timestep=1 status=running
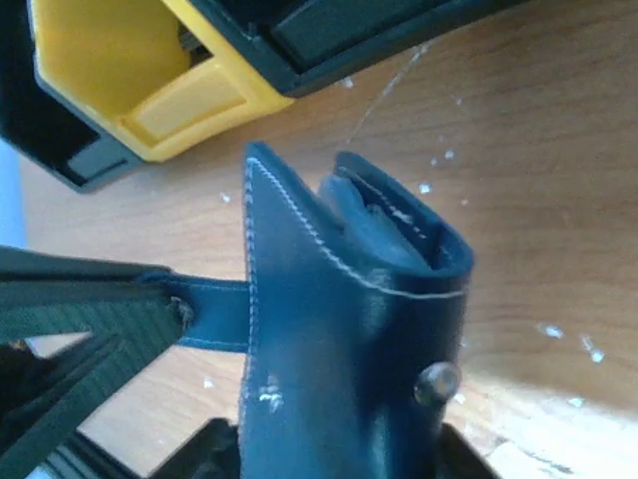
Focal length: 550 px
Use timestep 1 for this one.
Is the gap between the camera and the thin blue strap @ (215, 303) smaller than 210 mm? Yes
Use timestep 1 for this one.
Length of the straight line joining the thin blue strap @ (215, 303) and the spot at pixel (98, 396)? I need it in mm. 39 mm
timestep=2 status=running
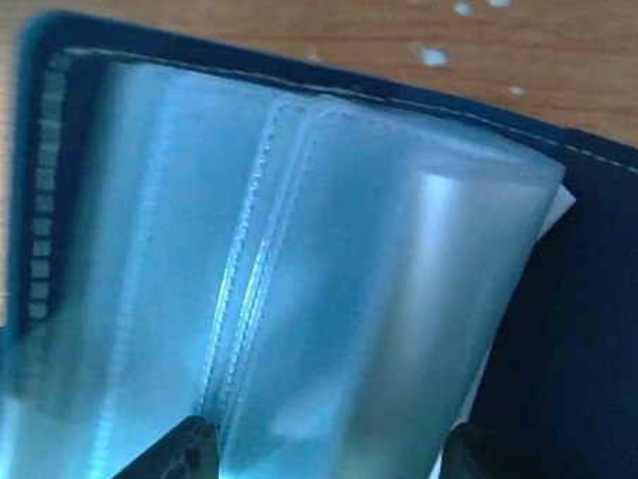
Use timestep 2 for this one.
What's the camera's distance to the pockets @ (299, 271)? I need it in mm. 82 mm
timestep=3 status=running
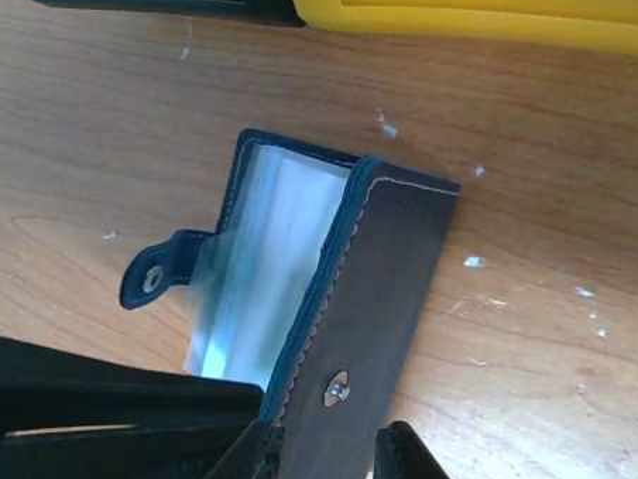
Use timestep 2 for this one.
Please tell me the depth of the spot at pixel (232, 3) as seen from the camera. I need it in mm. 119 mm
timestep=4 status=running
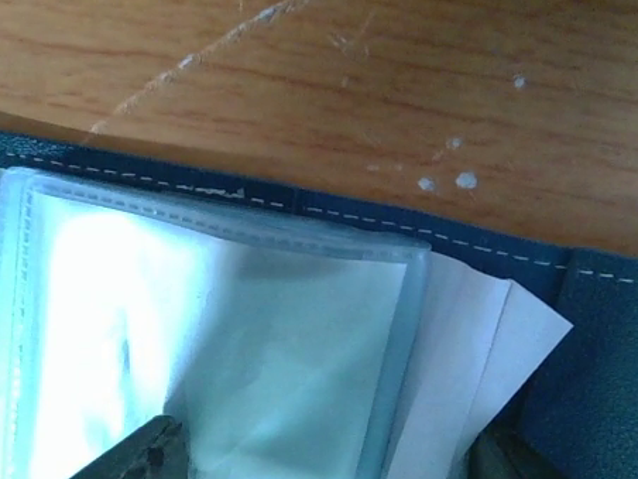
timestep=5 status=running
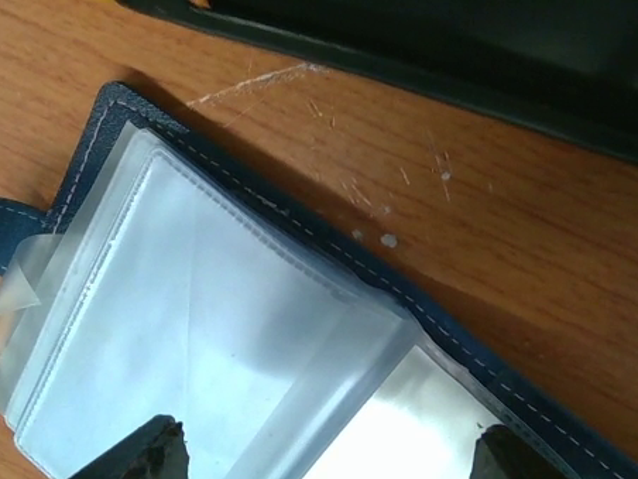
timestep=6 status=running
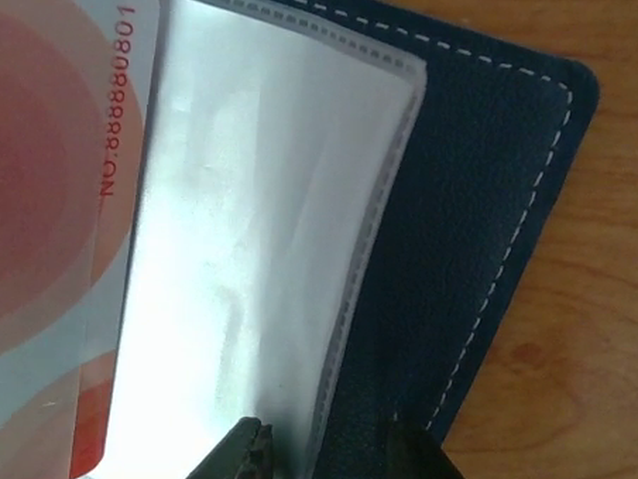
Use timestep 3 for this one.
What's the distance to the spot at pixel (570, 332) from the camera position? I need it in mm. 155 mm
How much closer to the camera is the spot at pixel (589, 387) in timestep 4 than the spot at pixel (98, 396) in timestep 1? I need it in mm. 56 mm
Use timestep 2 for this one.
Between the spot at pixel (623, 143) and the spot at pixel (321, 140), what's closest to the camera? The spot at pixel (321, 140)
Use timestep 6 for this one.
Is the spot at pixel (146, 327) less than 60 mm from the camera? No
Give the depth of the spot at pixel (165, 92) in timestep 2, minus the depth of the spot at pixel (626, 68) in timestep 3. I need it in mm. -63 mm
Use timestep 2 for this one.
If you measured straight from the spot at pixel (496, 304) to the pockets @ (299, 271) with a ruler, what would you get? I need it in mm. 30 mm
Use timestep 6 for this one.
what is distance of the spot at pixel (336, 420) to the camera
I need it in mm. 96 mm
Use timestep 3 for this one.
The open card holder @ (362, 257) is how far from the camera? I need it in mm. 128 mm
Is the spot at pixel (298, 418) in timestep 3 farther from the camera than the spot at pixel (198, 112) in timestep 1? No
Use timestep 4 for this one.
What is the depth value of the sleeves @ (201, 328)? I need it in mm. 89 mm
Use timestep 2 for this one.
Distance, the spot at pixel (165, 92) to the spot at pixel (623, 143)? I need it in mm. 82 mm
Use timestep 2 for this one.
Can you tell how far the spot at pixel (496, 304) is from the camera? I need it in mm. 82 mm
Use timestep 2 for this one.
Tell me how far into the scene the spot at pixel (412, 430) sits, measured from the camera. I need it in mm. 83 mm
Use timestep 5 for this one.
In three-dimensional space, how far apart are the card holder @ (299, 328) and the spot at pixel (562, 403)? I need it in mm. 55 mm
